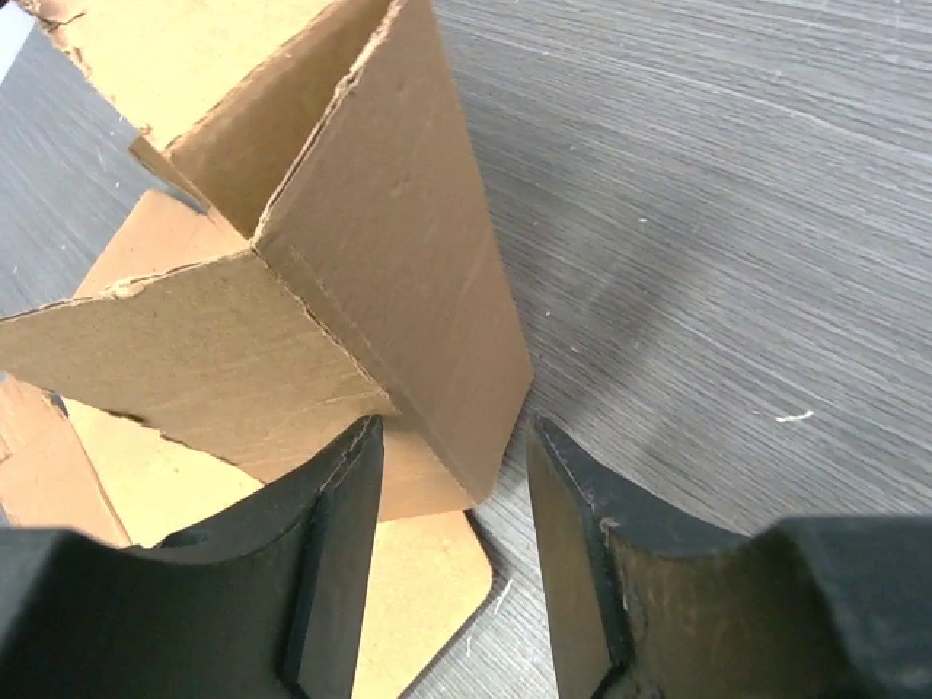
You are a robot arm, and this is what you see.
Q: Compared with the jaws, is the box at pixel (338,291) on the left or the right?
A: Left
